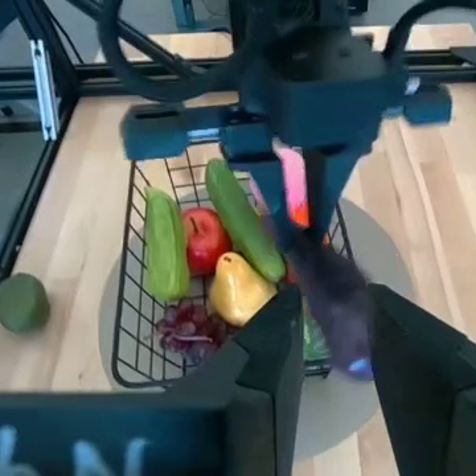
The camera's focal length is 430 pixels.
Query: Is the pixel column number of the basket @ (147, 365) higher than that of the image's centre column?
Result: no
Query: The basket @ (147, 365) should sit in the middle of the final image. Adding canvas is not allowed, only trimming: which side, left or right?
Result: right
